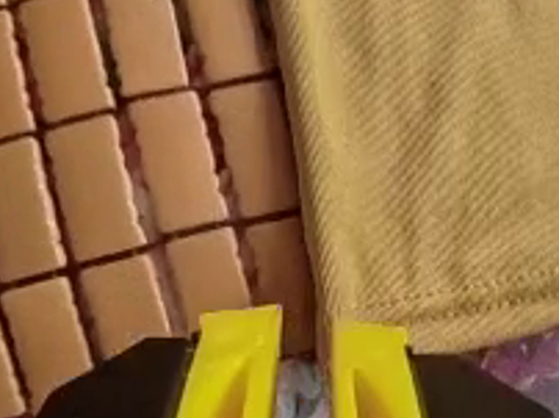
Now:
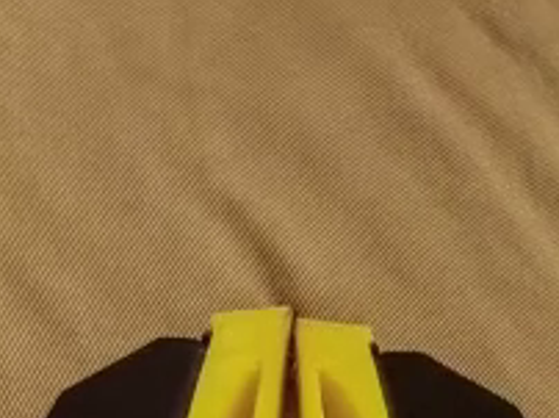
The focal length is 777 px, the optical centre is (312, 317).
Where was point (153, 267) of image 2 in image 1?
out of view
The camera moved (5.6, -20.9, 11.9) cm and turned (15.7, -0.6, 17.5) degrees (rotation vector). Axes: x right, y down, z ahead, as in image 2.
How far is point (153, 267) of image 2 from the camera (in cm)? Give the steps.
Match in image 1: out of view, so can't triangulate
Estimated depth ≈ 18.6 cm
